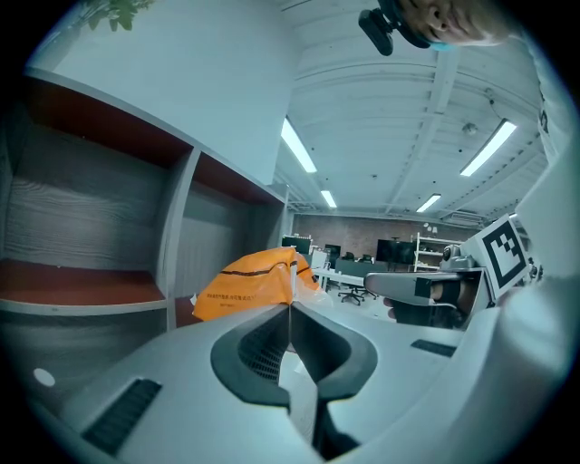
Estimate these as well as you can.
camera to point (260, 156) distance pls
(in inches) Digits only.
17.8
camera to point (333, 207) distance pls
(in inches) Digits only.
175.9
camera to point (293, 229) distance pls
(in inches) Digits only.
211.5
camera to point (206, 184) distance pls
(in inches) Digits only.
11.0
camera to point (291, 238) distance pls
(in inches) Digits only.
110.0
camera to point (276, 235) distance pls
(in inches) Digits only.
14.6
